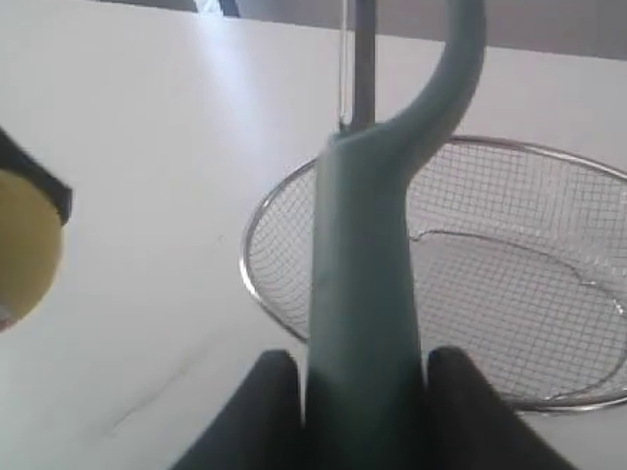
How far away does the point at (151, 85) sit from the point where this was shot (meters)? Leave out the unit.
0.80
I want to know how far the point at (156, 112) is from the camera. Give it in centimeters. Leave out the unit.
75
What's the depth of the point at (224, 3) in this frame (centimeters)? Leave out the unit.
133
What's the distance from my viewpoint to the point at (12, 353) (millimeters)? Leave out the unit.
535
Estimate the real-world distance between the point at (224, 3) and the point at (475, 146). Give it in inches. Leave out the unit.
37
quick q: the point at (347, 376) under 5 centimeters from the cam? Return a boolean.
False
